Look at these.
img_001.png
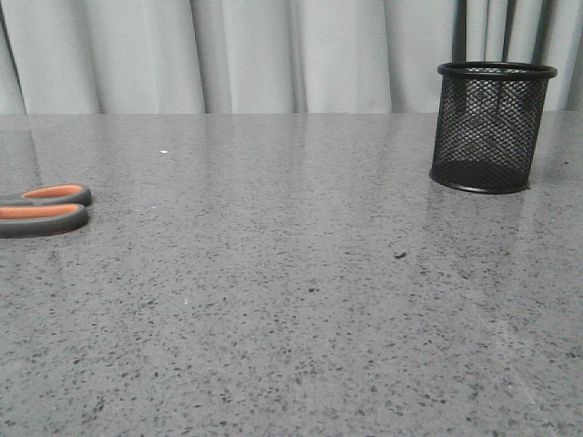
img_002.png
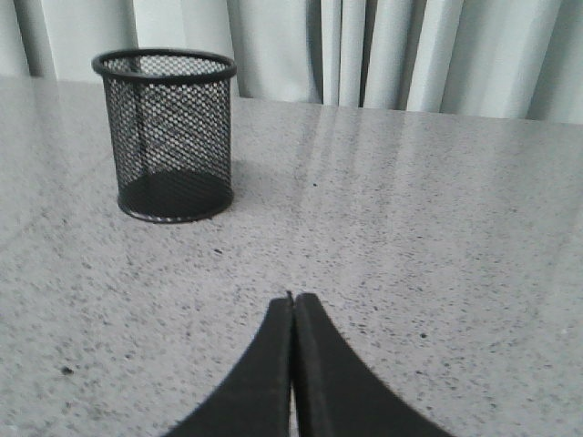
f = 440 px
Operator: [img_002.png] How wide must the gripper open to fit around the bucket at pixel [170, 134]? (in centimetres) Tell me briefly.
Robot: 7.4 cm or so.
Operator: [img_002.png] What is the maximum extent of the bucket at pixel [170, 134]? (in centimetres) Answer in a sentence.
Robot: It's about 12.6 cm long.
